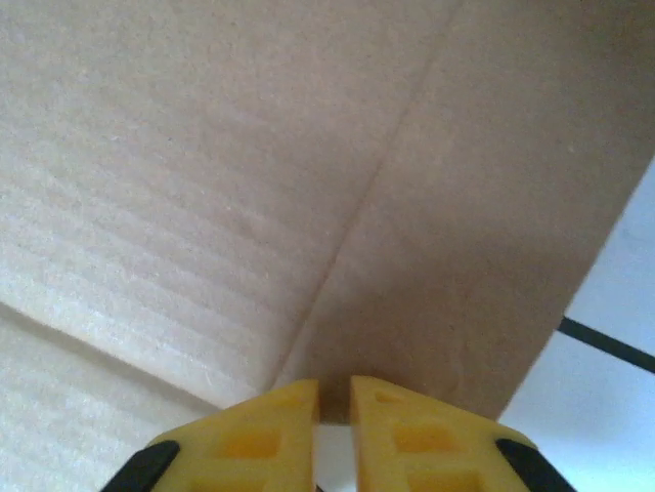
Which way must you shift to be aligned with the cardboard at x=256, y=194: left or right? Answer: Going by the photo, left.
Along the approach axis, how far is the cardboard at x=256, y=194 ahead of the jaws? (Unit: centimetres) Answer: Close to 2.2 centimetres.
